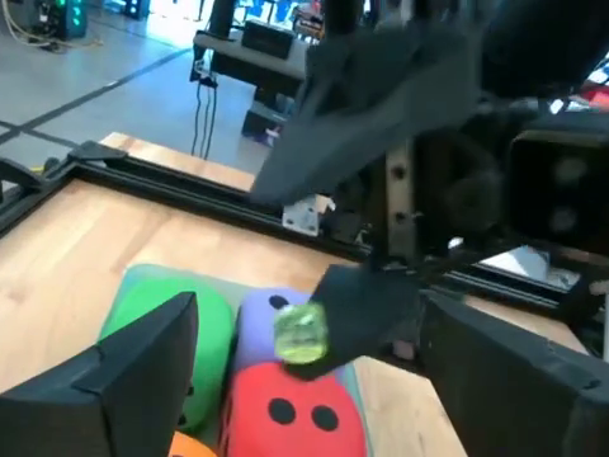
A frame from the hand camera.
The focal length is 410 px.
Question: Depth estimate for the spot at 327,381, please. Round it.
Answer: Depth: 11 in.

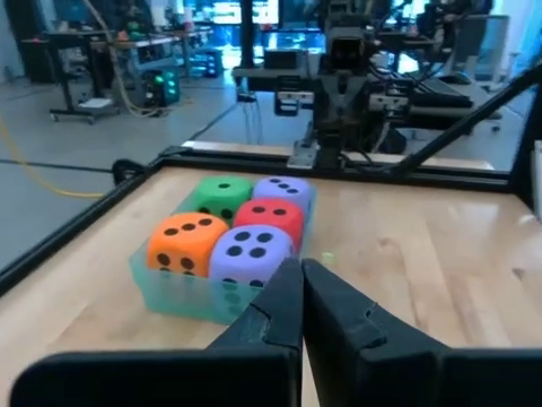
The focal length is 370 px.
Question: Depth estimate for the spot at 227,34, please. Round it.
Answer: Depth: 213 in.

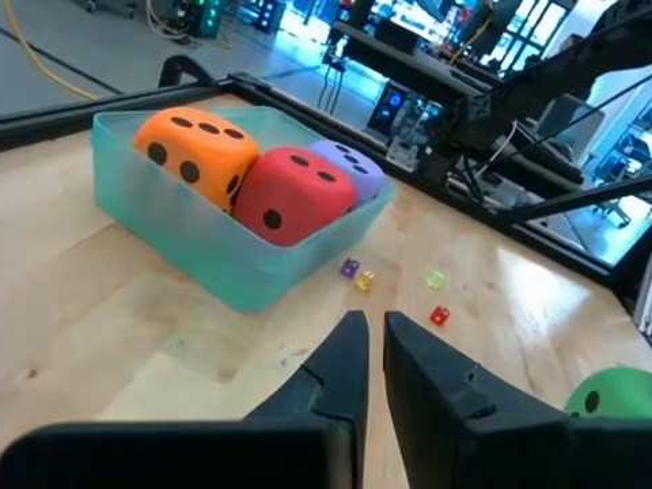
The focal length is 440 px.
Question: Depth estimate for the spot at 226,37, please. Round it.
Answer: Depth: 197 in.

